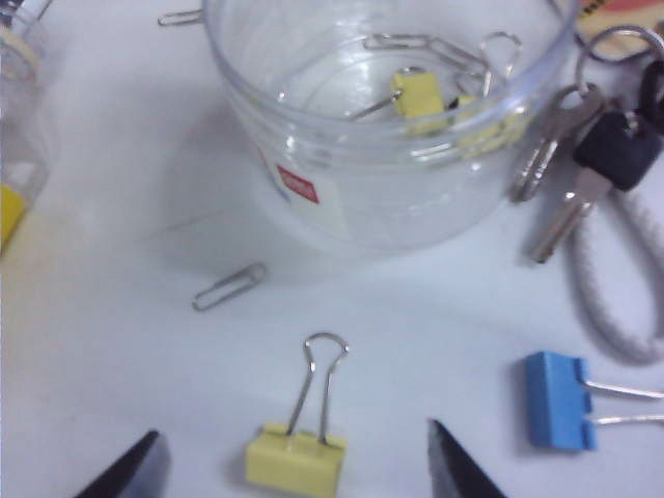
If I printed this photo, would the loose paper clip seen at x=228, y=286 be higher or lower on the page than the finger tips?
In the photo, the loose paper clip seen at x=228, y=286 appears higher than the finger tips.
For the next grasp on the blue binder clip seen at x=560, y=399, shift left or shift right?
Relative to the end effector, the blue binder clip seen at x=560, y=399 falls on the right.
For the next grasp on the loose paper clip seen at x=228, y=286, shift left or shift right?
Relative to the end effector, the loose paper clip seen at x=228, y=286 falls on the left.
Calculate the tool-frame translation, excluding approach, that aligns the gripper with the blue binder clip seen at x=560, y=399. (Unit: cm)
The in-plane displacement from the gripper axis to the blue binder clip seen at x=560, y=399 amounts to 7.0cm right and 2.1cm down.
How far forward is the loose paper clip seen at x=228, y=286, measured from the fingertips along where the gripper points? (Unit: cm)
Looking down the gripper's axis, the fingertips are behind the loose paper clip seen at x=228, y=286 by 7.4cm.
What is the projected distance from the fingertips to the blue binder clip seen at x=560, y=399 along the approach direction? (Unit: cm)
Along where the gripper points, the separation between its tips and the blue binder clip seen at x=560, y=399 is 3.1cm.
